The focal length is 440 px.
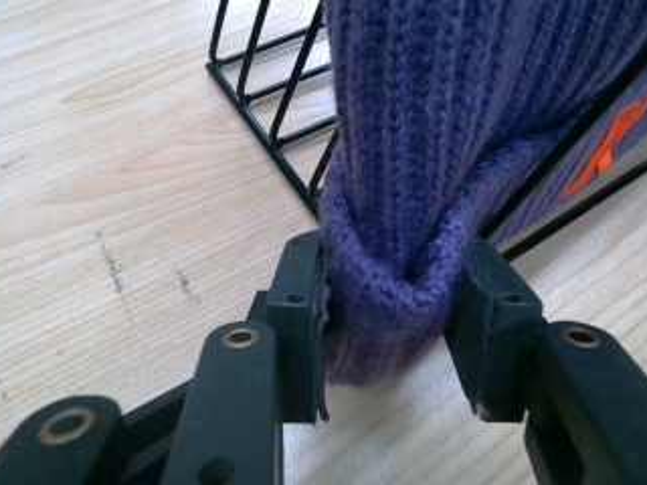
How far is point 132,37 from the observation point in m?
0.233

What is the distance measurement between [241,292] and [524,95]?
4.52 inches

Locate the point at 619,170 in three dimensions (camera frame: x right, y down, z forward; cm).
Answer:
(13.0, -3.2, 18.7)

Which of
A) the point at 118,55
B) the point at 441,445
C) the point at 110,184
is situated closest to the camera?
the point at 441,445

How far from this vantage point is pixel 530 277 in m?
0.162

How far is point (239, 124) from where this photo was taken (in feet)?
0.660

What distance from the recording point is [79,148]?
0.639 feet

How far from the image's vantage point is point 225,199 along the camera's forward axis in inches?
7.12

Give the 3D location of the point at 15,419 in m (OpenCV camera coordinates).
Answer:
(-0.097, 0.056, 0.140)

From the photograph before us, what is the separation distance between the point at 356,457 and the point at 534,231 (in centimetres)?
10.9

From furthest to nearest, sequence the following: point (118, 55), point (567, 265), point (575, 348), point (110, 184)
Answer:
point (118, 55) → point (110, 184) → point (567, 265) → point (575, 348)

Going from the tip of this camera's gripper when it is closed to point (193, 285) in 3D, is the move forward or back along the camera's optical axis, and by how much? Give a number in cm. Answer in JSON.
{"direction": "forward", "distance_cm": 4.9}

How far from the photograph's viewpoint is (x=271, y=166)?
189 millimetres

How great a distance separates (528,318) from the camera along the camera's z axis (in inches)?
2.66

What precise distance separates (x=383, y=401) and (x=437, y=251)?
8.3cm

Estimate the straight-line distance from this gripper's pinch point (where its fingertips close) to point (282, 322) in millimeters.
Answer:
46

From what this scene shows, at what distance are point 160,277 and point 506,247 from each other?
131 mm

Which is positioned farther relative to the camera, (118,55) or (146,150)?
(118,55)

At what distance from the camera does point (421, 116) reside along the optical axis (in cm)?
6.2

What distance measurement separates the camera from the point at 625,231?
171 millimetres

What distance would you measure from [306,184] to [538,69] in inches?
4.57

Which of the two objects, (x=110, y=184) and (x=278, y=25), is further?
(x=278, y=25)

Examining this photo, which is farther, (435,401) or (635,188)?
(635,188)

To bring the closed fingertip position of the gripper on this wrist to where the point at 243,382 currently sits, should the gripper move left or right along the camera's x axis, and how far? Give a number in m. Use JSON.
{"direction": "left", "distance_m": 0.025}

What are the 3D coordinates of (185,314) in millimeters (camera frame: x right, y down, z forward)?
(-49, 25, 157)

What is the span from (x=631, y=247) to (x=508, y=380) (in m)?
0.134

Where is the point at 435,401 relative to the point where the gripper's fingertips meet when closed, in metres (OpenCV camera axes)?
(0.022, 0.044, 0.028)
